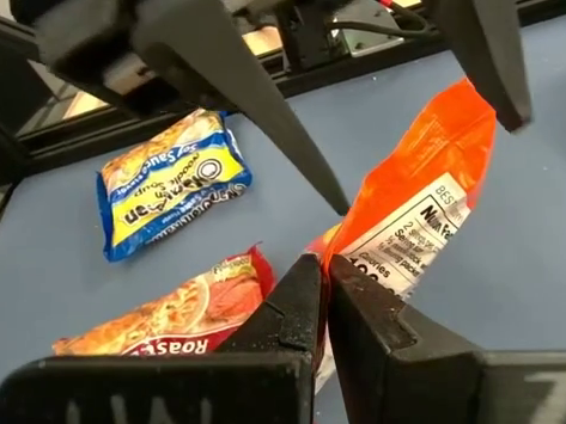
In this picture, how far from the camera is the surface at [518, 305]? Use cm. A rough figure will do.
About 20 cm.
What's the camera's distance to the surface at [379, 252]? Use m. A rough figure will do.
It's roughly 0.11 m from the lens.
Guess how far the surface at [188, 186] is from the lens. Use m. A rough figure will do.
I'd say 0.31 m.
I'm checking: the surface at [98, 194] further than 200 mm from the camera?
Yes
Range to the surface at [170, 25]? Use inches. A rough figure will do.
I'd say 4 in.
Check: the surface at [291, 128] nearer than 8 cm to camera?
No
